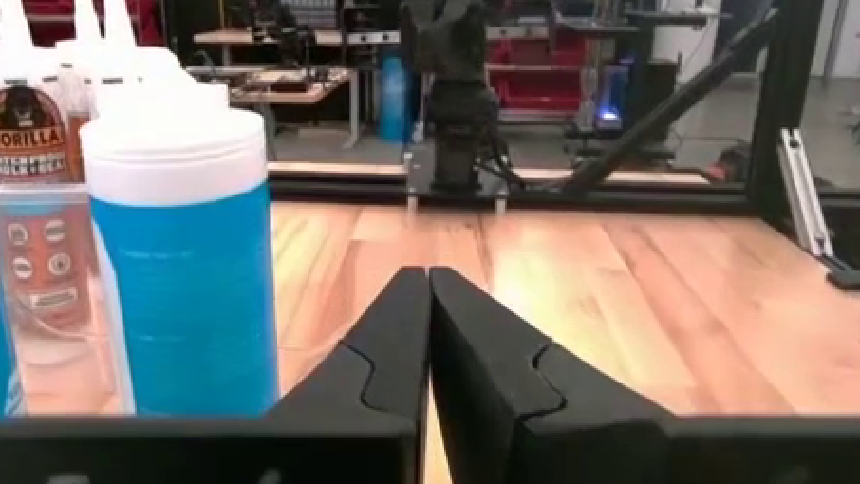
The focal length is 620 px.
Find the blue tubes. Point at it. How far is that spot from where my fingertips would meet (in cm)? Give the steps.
Where the fingertips would meet: at (430, 299), depth ≈ 11.0 cm
Blue tubes: at (171, 255), depth ≈ 16.0 cm
Forward = object depth − fingertip depth = 16.0 − 11.0 = 5.0 cm
Right of the fingertips ≈ -6.3 cm
Down from the fingertips ≈ -0.3 cm
Straight-line distance = √(forward² + right² + down²) = √(5.0² + (-6.3)² + (-0.3)²) = 8.0 cm
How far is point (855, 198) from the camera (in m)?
0.737
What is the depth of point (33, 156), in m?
0.401
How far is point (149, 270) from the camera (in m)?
0.163
